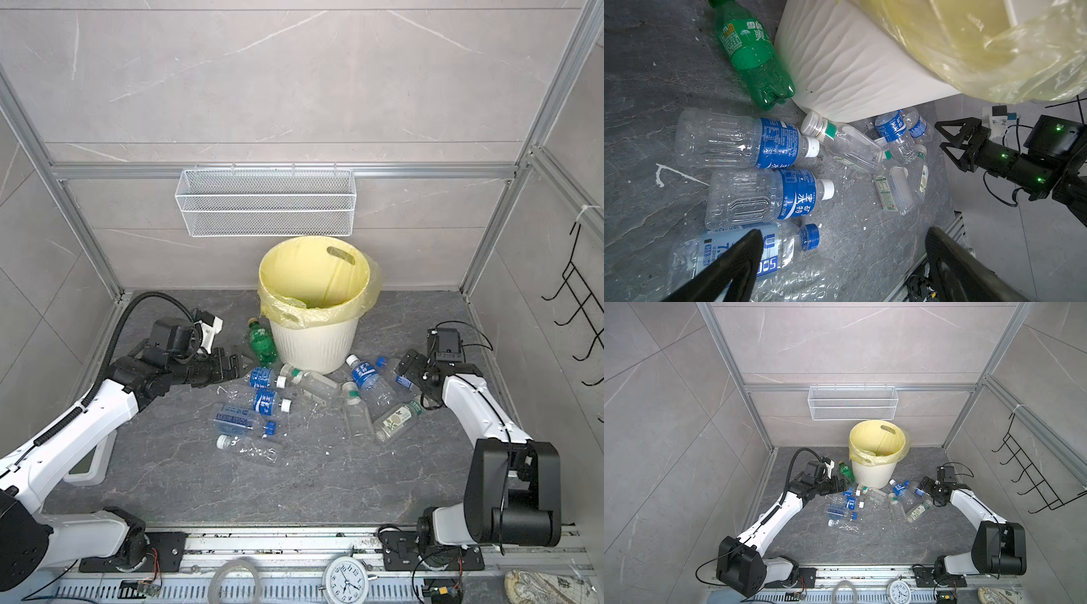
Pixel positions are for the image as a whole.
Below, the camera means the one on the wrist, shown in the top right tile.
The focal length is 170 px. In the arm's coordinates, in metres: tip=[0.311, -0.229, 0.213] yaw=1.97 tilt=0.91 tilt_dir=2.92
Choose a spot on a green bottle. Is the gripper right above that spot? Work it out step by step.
Green bottle: pixel (750, 52)
Spot straight below the gripper: (772, 211)
Gap right in the image ≈ -0.045 m
Gap up in the image ≈ 0.181 m
Image right, in the arm's axes = (cos(yaw), sin(yaw)) = (cos(1.97), sin(1.97)) = (-0.389, 0.921)
Image up, in the arm's axes = (-sin(yaw), cos(yaw)) = (-0.921, -0.389)
Move = gap right × image right + gap up × image up = -0.045 × (-0.389, 0.921) + 0.181 × (-0.921, -0.389) = (-0.149, -0.112) m
Target = tip + move = (0.311, -0.229) + (-0.149, -0.112) = (0.162, -0.341) m
Distance to move = √((-0.149)² + (-0.112)²) = 0.186 m
Lined up (within 0.02 m)? 0.186 ≥ 0.02, so no
